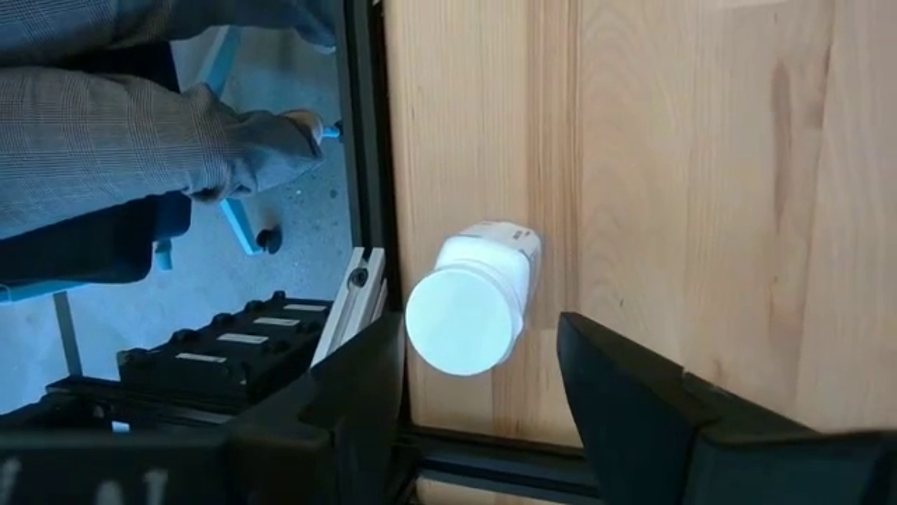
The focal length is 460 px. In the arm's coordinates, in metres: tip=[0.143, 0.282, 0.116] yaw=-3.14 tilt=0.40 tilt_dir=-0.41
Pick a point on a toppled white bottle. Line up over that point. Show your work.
Toppled white bottle: at (470, 293)
Going straight down, the gripper lands at: (563, 242)
Offset right in the picture ~ -0.019 m
Offset up in the picture ~ -0.005 m
Picture right, in the arm's axes = (cos(yaw), sin(yaw)) = (cos(-3.14), sin(-3.14)) = (-1.000, -0.002)
Picture up, in the arm's axes = (-sin(yaw), cos(yaw)) = (0.002, -1.000)
Move = offset right * picture right + offset up * picture up = -0.019 * (-1.000, -0.002) + (-0.005) * (0.002, -1.000) = (0.019, 0.005) m
Target = tip + move = (0.143, 0.282) + (0.019, 0.005) = (0.162, 0.287) m
Distance to move = sqrt(0.019**2 + 0.005**2) = 0.01965 m
Already lined up (within 0.02 m)? 0.01965 < 0.02, so yes
